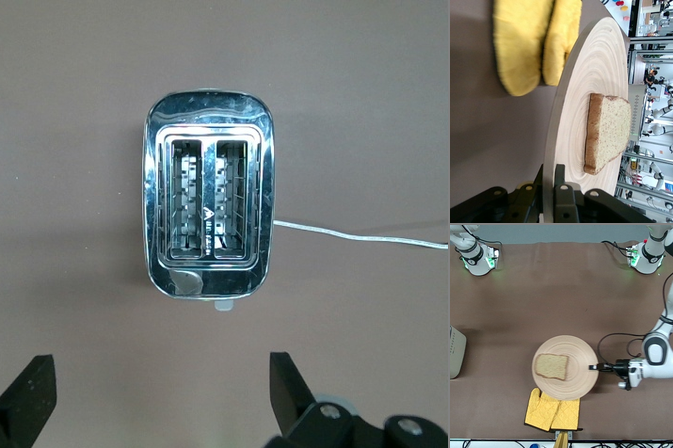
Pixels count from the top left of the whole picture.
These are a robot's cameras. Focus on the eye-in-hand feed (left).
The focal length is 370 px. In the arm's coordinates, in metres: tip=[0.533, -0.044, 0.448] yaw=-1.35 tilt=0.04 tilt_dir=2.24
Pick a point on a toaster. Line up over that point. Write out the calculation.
Toaster: pixel (207, 192)
Going straight down, the gripper lands at: (184, 235)
Error right in the picture: about 0.030 m
Error up in the picture: about 0.065 m
Picture right, in the arm's axes = (cos(yaw), sin(yaw)) = (cos(-1.35), sin(-1.35)) = (0.219, -0.976)
Picture up, in the arm's axes = (-sin(yaw), cos(yaw)) = (0.976, 0.219)
Move = error right * picture right + error up * picture up = 0.030 * (0.219, -0.976) + 0.065 * (0.976, 0.219) = (0.070, -0.015) m
Target = tip + move = (0.533, -0.044) + (0.070, -0.015) = (0.603, -0.059) m
Length of the move = sqrt(0.070^2 + (-0.015)^2) = 0.072 m
Lined up before moving (within 0.02 m)? 0.072 >= 0.02, so no
